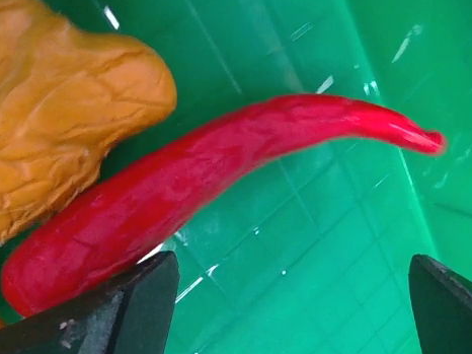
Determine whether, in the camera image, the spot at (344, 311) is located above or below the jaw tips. Below.
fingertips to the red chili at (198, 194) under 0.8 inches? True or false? False.
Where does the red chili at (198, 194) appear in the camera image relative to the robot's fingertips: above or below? Above.
